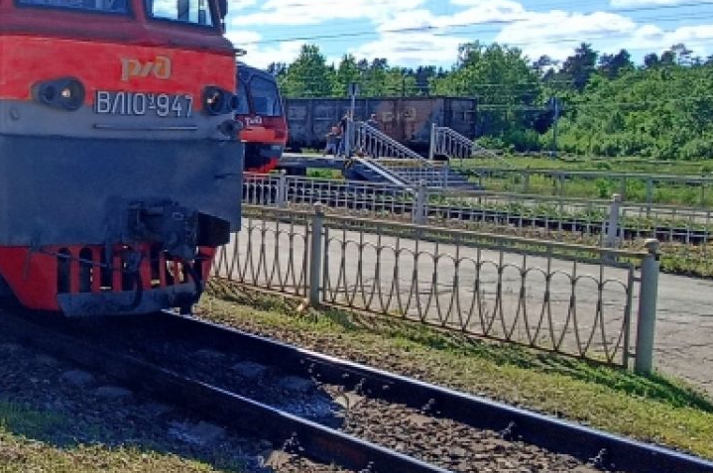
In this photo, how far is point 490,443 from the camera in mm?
6749

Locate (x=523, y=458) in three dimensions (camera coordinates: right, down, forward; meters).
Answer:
(1.03, 1.37, 6.54)

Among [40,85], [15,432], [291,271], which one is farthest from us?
[291,271]

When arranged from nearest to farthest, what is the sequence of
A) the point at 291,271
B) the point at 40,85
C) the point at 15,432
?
1. the point at 15,432
2. the point at 40,85
3. the point at 291,271

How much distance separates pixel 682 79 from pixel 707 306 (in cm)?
5978

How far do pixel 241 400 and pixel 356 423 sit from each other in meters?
0.81

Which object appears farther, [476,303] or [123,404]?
[476,303]

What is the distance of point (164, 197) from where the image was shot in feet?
27.0

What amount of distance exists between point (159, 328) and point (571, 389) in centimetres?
365

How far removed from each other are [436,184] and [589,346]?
58.2ft

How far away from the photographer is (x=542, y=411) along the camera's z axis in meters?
7.55

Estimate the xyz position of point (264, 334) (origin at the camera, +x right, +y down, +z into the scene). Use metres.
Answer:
(-0.87, 0.92, 9.70)

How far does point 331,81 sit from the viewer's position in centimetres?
7241

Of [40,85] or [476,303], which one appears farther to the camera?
[476,303]

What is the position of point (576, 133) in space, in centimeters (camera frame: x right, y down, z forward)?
(1401, -660, 6706)

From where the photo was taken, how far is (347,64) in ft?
246

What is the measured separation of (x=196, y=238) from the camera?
8504 mm

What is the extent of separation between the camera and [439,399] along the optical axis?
7368 millimetres

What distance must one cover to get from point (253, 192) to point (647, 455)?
16.6m

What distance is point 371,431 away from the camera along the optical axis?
692 cm

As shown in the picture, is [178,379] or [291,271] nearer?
[178,379]

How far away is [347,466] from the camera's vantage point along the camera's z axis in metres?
6.18

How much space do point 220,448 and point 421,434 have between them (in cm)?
135
